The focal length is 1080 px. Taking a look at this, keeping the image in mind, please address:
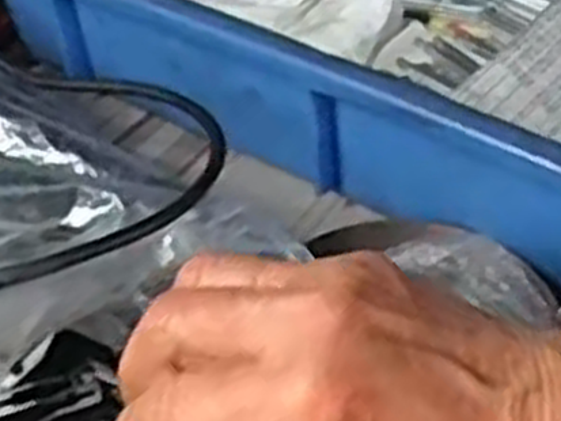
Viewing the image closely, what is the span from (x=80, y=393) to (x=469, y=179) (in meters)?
0.15

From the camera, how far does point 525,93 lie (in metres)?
0.47

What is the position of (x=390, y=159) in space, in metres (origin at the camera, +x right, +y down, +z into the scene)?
(0.044, -0.020, 0.433)

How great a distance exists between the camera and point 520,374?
28.2cm

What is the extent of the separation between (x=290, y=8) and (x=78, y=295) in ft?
0.91

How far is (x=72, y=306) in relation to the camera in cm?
33.8

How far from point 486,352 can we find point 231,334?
6.7 cm

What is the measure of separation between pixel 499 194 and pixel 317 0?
0.22 m

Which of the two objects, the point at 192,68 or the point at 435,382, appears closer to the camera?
the point at 435,382

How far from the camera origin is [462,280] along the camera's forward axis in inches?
15.07

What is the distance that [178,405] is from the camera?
28.2cm

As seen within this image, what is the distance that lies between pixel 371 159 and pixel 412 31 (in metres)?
0.14

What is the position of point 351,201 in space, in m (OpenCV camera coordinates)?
(0.031, -0.004, 0.474)

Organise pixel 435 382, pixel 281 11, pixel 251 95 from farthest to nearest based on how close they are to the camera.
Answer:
pixel 281 11 → pixel 251 95 → pixel 435 382

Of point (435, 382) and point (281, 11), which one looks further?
point (281, 11)

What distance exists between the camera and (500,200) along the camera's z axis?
0.40 m

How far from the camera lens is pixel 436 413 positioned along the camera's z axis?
272 mm

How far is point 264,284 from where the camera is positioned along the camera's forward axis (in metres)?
0.30

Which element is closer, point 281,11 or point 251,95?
point 251,95

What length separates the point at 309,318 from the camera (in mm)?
279

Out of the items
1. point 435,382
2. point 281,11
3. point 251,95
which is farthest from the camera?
point 281,11

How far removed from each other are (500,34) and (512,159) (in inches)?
7.46

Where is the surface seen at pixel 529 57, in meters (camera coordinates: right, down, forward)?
(0.112, -0.069, 0.476)
